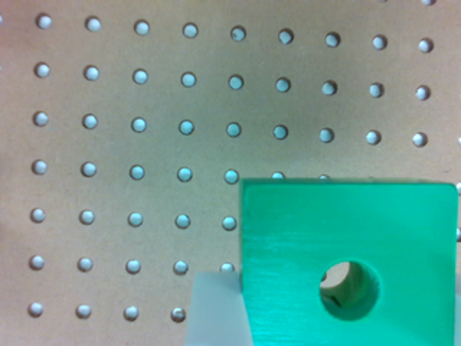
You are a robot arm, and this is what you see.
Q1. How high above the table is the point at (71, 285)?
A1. 0.000m

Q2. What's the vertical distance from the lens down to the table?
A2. 0.238m

